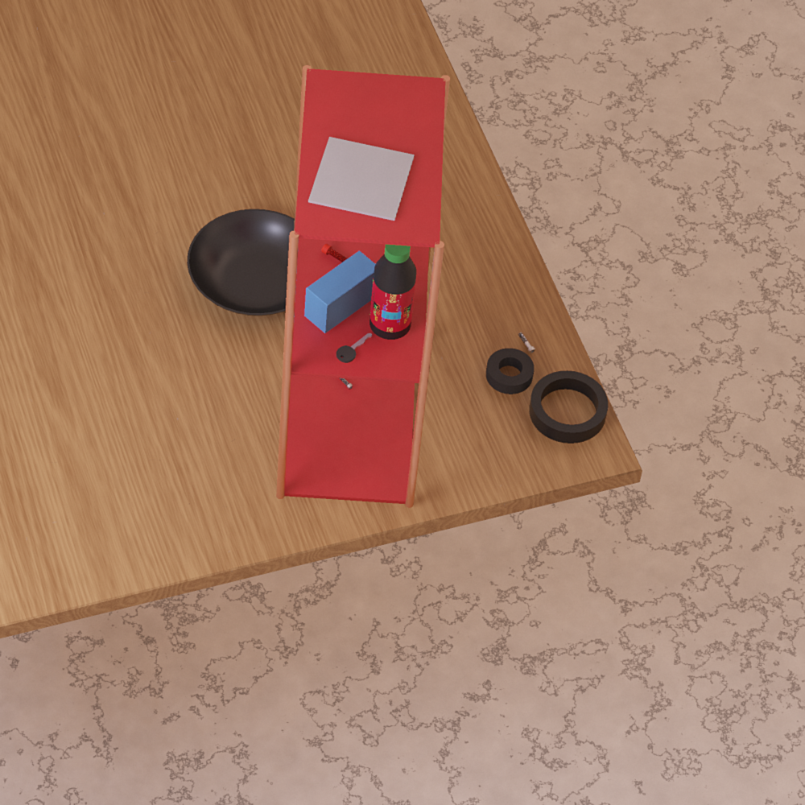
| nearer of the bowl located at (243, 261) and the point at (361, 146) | the point at (361, 146) |
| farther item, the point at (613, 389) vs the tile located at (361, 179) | the point at (613, 389) |
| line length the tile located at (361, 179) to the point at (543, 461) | 0.58 meters |
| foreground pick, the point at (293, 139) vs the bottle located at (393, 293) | the bottle located at (393, 293) |
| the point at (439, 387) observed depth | 3.78 meters |
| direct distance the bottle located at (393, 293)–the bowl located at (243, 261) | 0.51 meters |
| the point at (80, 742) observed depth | 4.44 meters |
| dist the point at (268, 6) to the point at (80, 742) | 1.18 meters |
